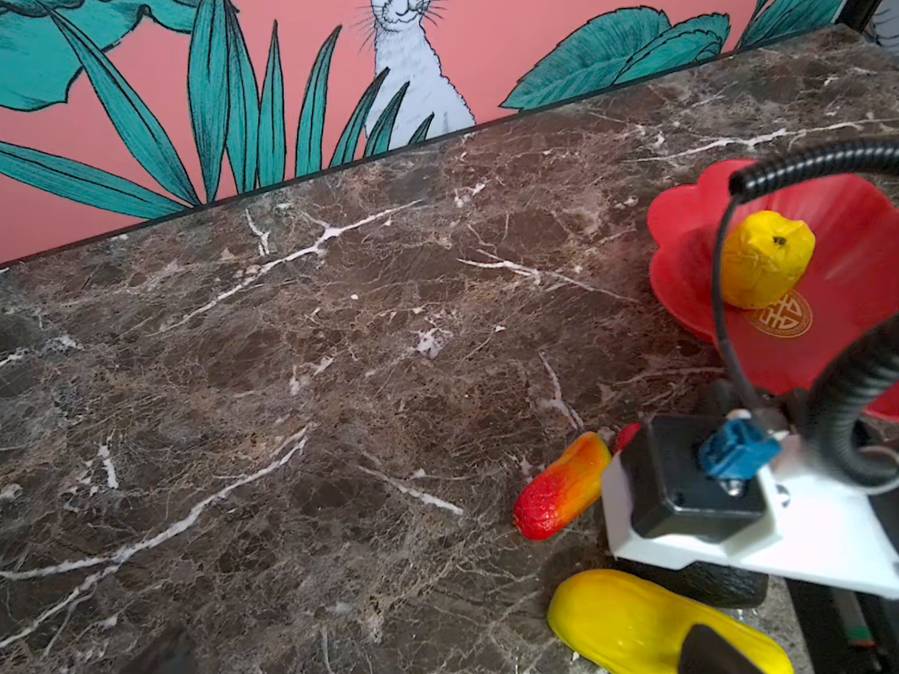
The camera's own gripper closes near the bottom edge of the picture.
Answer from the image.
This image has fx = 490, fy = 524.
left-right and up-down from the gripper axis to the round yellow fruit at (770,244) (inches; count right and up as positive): (10.3, 0.1)
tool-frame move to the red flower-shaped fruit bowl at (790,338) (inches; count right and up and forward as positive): (11.6, -2.7, 12.2)
